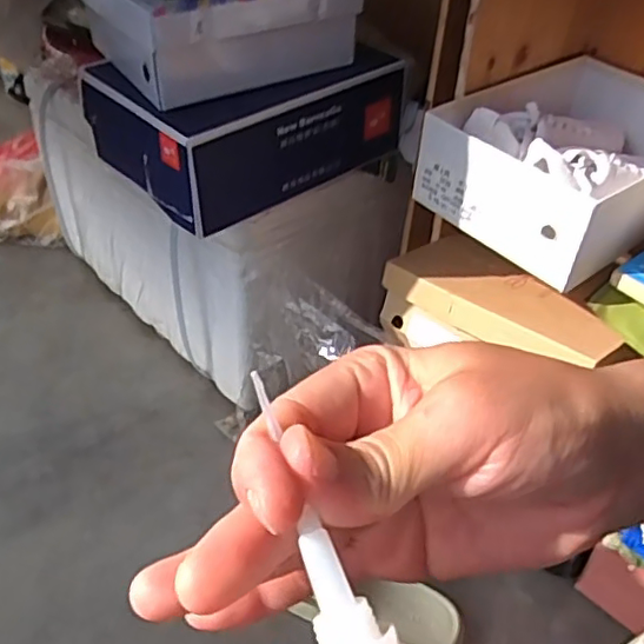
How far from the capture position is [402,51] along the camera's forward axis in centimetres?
95.6

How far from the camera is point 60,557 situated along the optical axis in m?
0.797

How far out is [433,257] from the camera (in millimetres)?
768

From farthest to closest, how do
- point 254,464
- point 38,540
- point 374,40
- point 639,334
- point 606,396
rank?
point 374,40 → point 38,540 → point 639,334 → point 606,396 → point 254,464

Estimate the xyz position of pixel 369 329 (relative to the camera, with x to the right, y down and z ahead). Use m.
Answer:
(0.055, 0.008, 0.782)

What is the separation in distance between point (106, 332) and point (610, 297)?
795mm

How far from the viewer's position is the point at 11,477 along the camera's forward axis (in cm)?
89.4

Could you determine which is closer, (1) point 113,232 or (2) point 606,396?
(2) point 606,396

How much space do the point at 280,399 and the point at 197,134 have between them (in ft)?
1.722

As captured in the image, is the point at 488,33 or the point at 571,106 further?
the point at 571,106

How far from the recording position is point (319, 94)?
73.0 centimetres

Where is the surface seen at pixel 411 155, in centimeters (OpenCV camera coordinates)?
(11.8, -21.8, 87.8)

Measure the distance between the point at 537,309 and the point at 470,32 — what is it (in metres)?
0.290

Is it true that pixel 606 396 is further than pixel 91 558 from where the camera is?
No

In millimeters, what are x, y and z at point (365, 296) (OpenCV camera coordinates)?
(65, -38, 995)

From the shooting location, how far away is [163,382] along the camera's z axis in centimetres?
104.5

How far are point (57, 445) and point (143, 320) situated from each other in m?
0.257

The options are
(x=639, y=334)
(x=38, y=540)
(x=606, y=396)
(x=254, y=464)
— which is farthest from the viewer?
(x=38, y=540)

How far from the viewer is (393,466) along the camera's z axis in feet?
0.546

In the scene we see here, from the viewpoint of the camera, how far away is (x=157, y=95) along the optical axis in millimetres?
694

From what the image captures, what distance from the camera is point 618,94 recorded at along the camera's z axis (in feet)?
2.526

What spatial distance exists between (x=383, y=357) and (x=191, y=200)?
0.536 meters

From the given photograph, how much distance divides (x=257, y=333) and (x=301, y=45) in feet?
1.164
